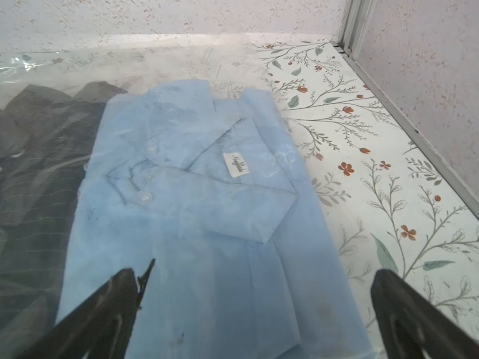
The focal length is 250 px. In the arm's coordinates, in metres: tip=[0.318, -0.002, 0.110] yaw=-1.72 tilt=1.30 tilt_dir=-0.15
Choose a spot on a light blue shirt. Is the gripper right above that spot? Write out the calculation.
Light blue shirt: pixel (248, 300)
Spot straight below the gripper: (256, 346)
Error right in the picture ≈ -0.006 m
Error up in the picture ≈ 0.024 m
Picture right, in the arm's axes = (cos(yaw), sin(yaw)) = (cos(-1.72), sin(-1.72)) = (-0.149, -0.989)
Picture up, in the arm's axes = (-sin(yaw), cos(yaw)) = (0.989, -0.149)
Move = error right · picture right + error up · picture up = -0.006 · (-0.149, -0.989) + 0.024 · (0.989, -0.149) = (0.025, 0.002) m
Target = tip + move = (0.318, -0.002) + (0.025, 0.002) = (0.343, 0.000) m
Length of the move = √(0.025² + 0.002²) = 0.025 m
Lined up (within 0.02 m)? 0.025 ≥ 0.02, so no
